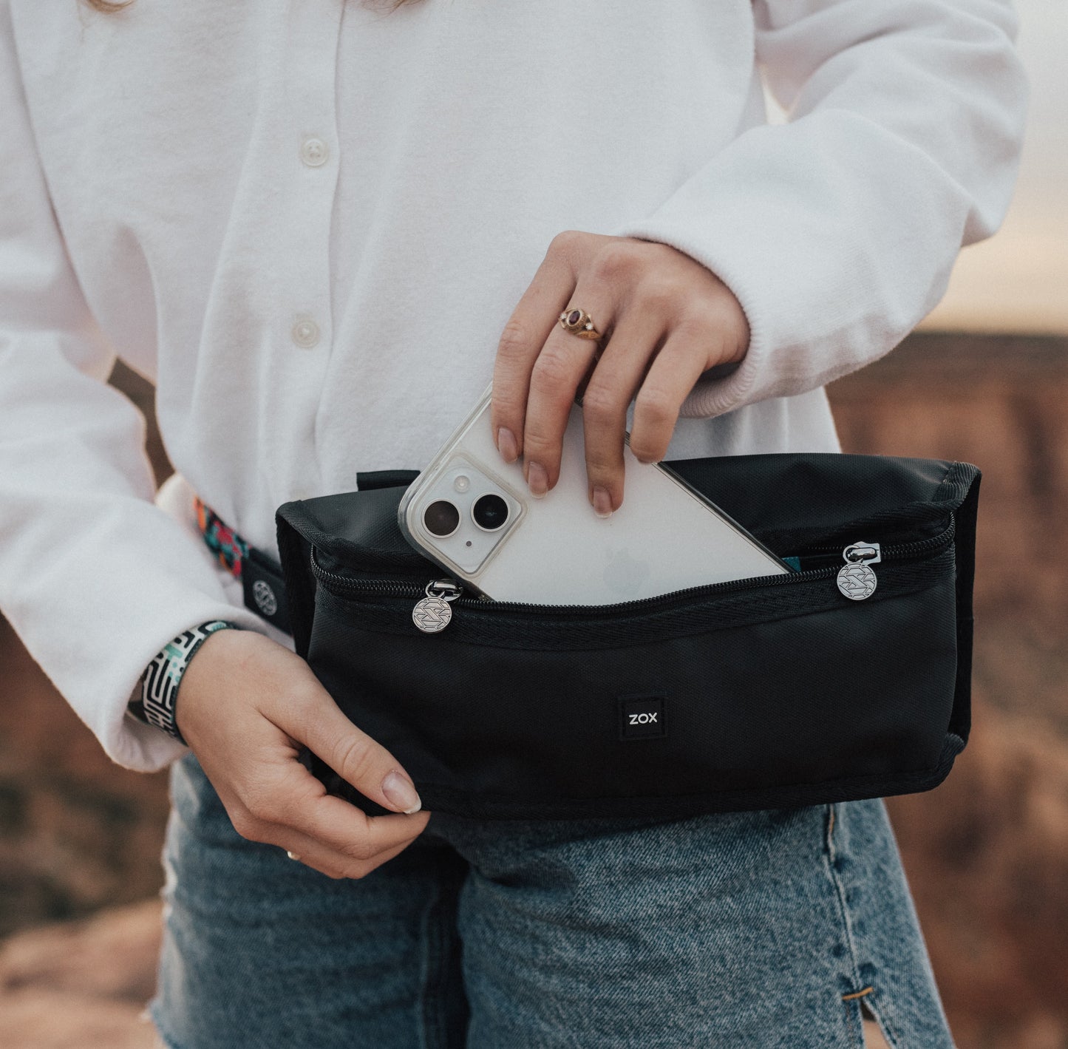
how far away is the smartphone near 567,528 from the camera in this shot Around 48cm.
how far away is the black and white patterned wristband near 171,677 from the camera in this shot Around 51cm.
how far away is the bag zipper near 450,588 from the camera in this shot Around 48cm.
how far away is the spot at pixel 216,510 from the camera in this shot Around 58cm.
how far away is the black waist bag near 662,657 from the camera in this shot Around 48cm.
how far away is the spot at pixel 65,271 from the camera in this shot Around 58cm.
